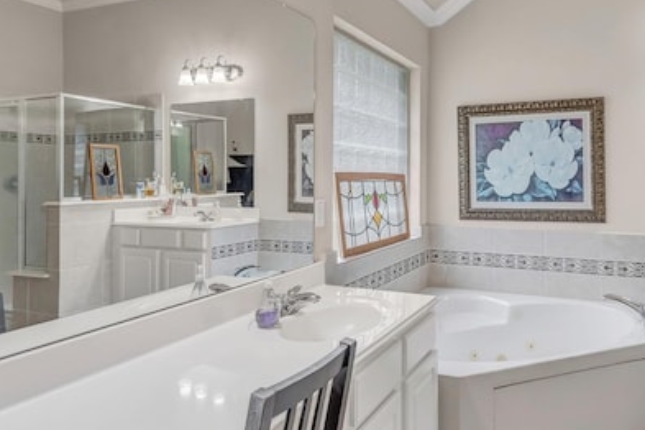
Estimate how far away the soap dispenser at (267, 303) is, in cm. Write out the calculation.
Opposite edges: (267, 283), (267, 329)
True size: about 15.3 cm
Size in the image = 329 - 283 = 46 px
Focal length: about 520 px
Distance = focal length * true size / size in the image = 520 * 15.3 / 46 = 173.0 cm
